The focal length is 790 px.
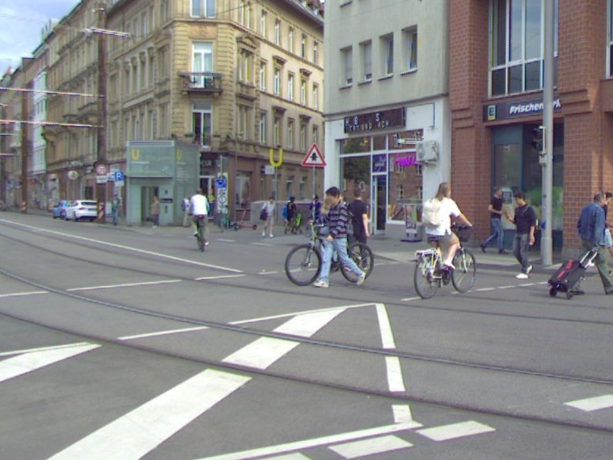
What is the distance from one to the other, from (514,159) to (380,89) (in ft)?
18.0

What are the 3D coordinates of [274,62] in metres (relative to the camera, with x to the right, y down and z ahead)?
(-2.15, -11.54, 56.58)

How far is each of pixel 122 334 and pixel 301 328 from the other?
6.43 ft

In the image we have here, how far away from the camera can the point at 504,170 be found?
2391 cm

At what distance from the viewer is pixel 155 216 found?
4245cm

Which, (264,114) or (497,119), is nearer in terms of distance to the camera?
(497,119)

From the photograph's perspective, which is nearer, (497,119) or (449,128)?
(497,119)

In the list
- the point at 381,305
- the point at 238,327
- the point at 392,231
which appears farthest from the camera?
the point at 392,231

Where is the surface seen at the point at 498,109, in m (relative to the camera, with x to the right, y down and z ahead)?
(5.49, -3.33, 21.97)

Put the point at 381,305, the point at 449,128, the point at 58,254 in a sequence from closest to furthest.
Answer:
the point at 381,305
the point at 58,254
the point at 449,128

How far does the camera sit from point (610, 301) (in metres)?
11.4

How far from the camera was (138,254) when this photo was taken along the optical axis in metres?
20.9

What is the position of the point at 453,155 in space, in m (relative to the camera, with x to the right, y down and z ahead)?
(4.51, -2.19, 23.80)

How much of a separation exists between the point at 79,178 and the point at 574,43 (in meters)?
64.9

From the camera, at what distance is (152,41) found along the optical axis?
178ft

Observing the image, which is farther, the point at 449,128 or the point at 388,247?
the point at 449,128

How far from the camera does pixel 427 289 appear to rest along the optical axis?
1301 centimetres

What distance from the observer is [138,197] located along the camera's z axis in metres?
44.1

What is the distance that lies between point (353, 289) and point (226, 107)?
1483 inches

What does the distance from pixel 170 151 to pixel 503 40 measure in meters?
24.5

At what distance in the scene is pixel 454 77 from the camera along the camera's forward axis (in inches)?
908

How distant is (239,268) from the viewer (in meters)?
17.1

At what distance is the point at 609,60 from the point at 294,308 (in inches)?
459
